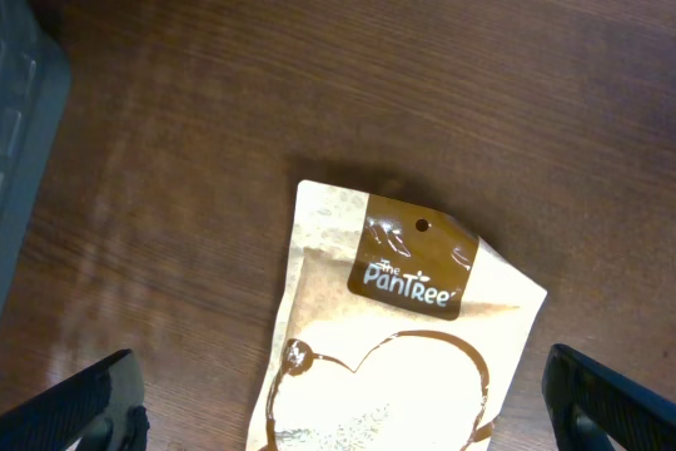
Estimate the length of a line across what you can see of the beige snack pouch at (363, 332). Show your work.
Actual size ≈ 15.1 cm
Edge pixels: (277, 315), (516, 364)
Size in pixels = sqrt((516 - 277)^2 + (364 - 315)^2) = 244 px
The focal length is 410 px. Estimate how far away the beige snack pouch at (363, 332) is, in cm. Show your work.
Distance from the camera = focal length * actual size / size in pixels = 410 * 15.1 / 244 = 25.4 cm
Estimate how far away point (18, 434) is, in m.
0.060
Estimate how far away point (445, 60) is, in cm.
27.7
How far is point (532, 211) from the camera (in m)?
0.272
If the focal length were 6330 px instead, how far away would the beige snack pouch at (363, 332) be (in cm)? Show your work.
Distance from the camera = focal length * actual size / size in pixels = 6330 * 15.1 / 244 = 391.7 cm
